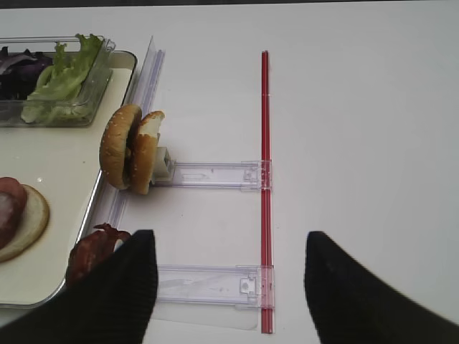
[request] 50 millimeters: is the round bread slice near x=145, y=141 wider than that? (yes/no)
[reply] No.
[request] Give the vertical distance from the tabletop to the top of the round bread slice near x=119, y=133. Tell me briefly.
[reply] It reaches 90 millimeters.
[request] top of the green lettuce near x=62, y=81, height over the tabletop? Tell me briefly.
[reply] It reaches 56 millimeters.
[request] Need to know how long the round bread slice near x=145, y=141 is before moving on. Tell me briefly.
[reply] Maybe 86 millimeters.
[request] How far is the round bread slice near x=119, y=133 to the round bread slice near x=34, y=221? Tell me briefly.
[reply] I get 137 millimeters.
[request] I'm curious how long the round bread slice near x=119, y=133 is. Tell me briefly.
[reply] Roughly 83 millimeters at its longest.
